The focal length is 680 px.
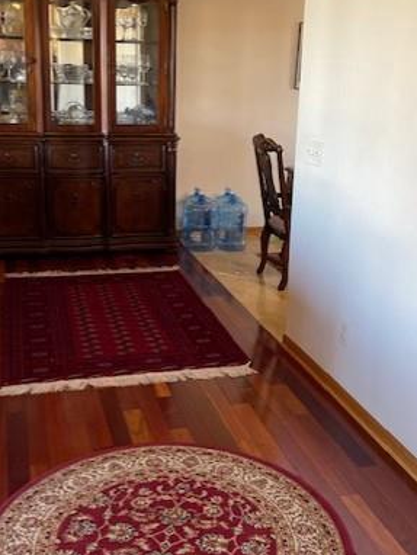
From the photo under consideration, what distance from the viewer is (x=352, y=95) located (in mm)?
2848

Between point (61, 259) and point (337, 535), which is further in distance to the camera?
point (61, 259)

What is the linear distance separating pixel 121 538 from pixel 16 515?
0.37 metres

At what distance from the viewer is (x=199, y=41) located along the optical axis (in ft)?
18.2

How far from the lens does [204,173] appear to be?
5.85 meters

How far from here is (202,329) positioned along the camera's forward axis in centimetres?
386

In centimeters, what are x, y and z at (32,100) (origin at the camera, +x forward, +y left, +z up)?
(483, 125, 126)

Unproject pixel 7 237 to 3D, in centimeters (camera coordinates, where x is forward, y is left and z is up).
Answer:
(503, 148, 30)

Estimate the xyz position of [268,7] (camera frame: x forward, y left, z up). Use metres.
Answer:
(5.61, -0.49, 2.24)

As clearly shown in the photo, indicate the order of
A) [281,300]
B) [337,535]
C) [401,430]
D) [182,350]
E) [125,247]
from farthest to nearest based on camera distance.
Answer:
[125,247] → [281,300] → [182,350] → [401,430] → [337,535]

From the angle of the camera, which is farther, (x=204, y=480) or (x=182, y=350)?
(x=182, y=350)

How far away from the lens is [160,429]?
9.26ft

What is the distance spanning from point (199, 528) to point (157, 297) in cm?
223

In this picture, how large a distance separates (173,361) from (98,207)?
6.85 ft

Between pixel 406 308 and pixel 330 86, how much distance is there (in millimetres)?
1085

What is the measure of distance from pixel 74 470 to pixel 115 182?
2.98m

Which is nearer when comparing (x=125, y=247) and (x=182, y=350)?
(x=182, y=350)

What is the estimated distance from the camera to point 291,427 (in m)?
2.87

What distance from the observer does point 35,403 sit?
300 cm

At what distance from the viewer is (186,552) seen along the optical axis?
2.11 metres

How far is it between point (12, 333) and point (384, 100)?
228cm

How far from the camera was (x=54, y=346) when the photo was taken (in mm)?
3557

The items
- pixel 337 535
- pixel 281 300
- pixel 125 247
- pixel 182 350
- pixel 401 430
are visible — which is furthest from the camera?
pixel 125 247
